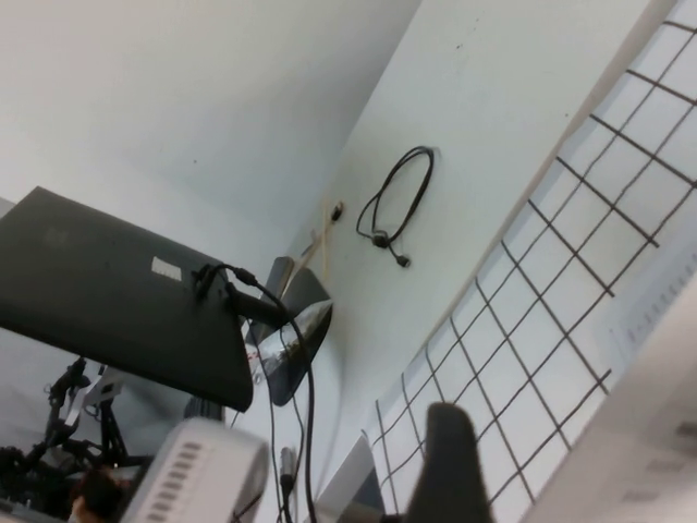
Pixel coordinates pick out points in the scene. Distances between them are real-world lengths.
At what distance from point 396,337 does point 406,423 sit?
12.5 cm

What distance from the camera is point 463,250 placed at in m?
0.640

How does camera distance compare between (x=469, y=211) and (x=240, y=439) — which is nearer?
(x=240, y=439)

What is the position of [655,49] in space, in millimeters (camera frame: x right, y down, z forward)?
(225, -165, 487)

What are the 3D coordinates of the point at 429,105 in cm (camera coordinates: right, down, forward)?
(11.5, -23.6, 91.5)

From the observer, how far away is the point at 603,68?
21.42 inches

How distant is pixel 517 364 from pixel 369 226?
18.70 inches

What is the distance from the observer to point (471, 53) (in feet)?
2.793

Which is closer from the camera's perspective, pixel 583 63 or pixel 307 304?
pixel 583 63

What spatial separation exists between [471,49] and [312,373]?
46.8cm

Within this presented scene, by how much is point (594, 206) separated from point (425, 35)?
0.685 meters

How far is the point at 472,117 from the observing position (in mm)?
759

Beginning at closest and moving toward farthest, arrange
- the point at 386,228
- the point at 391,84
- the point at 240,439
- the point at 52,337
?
1. the point at 240,439
2. the point at 52,337
3. the point at 386,228
4. the point at 391,84

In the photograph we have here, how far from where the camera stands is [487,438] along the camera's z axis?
1.557 ft

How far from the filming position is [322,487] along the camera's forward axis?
2.269 ft

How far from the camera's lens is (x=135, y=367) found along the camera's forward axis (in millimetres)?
669

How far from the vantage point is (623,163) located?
46.3cm

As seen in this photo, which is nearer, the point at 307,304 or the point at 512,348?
the point at 512,348

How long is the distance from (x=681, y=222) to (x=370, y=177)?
0.647 metres

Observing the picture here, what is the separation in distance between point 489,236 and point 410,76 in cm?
52.9

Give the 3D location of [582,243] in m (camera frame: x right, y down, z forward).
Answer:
(0.168, -0.023, 0.475)

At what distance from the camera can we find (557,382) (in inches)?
17.10

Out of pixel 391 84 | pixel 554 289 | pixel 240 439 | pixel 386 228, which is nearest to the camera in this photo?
pixel 240 439
